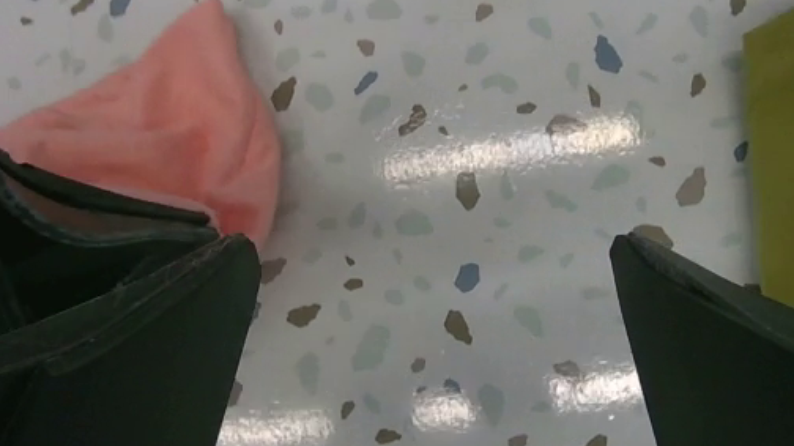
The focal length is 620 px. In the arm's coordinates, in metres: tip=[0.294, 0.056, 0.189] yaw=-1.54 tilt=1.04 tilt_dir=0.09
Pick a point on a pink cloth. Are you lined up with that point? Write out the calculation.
Pink cloth: at (175, 131)
Going straight down, the gripper lands at: (469, 260)
Error right in the picture ~ -0.155 m
Error up in the picture ~ 0.068 m
Picture right, in the arm's axes = (cos(yaw), sin(yaw)) = (cos(-1.54), sin(-1.54)) = (0.031, -1.000)
Picture up, in the arm's axes = (-sin(yaw), cos(yaw)) = (1.000, 0.031)
Move = error right * picture right + error up * picture up = -0.155 * (0.031, -1.000) + 0.068 * (1.000, 0.031) = (0.063, 0.157) m
New position = tip + move = (0.294, 0.056) + (0.063, 0.157) = (0.357, 0.213) m
Length of the move = sqrt(0.063**2 + 0.157**2) = 0.169 m
Lined up (within 0.02 m)? 0.169 >= 0.02, so no
